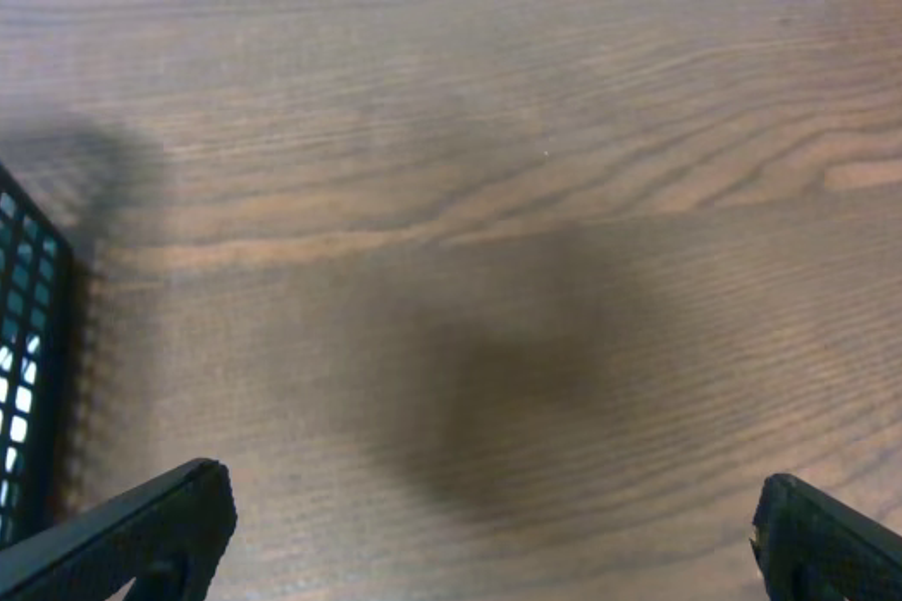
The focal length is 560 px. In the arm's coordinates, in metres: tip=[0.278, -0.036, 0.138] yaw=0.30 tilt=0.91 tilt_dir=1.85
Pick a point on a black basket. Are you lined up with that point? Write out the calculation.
Black basket: at (6, 250)
Going straight down, the gripper lands at: (479, 563)
Gap right in the image ≈ -0.189 m
Gap up in the image ≈ 0.108 m
Image right, in the arm's axes = (cos(yaw), sin(yaw)) = (cos(0.30), sin(0.30)) = (0.955, 0.296)
Image up, in the arm's axes = (-sin(yaw), cos(yaw)) = (-0.296, 0.955)
Move = gap right * image right + gap up * image up = -0.189 * (0.955, 0.296) + 0.108 * (-0.296, 0.955) = (-0.212, 0.047) m
Target = tip + move = (0.278, -0.036) + (-0.212, 0.047) = (0.066, 0.011) m
Length of the move = sqrt((-0.212)^2 + 0.047^2) = 0.217 m
Lined up (within 0.02 m)? 0.217 >= 0.02, so no
